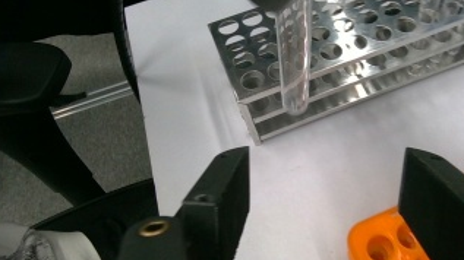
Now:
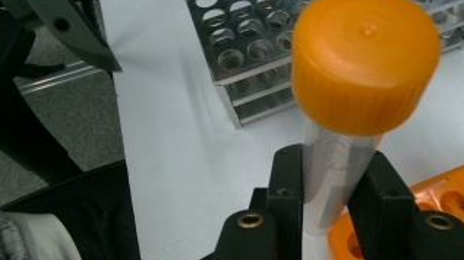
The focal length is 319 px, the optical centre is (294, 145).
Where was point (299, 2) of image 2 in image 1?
[313, 26]
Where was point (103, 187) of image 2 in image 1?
[127, 206]
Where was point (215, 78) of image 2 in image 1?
[238, 97]
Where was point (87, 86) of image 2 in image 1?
[106, 113]
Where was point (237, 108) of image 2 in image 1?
[257, 125]
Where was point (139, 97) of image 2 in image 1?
[165, 117]
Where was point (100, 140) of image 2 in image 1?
[118, 164]
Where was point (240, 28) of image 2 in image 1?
[260, 52]
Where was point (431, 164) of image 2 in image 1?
hidden
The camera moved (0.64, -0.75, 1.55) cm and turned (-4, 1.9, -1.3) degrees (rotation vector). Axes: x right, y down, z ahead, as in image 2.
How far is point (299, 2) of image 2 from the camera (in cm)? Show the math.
Same point in image 1: (313, 26)
Lens distortion: small
Corrected for the turn = (313, 26) rotated by (4, -1.9, 1.3) degrees = (306, 0)
Disparity in x = 306 − 299 = 7 px, too small to triangulate
Depth by eye ≈ 25.9 cm
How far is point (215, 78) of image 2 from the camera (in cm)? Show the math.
Same point in image 1: (238, 97)
Lens distortion: small
Corrected for the turn = (238, 97) rotated by (4, -1.9, 1.3) degrees = (228, 72)
Disparity in x = 228 − 215 = 13 px
Pixels from centre = 228 − 294 = -66 px
Depth = (focal length × move right − pixels from centre × move ahead) / disparity = (319 × 0.64 − (-66) × 1.55) / 13 = (204.16 − (-102.3)) / 13 = 306.46 / 13 = 23.6 cm
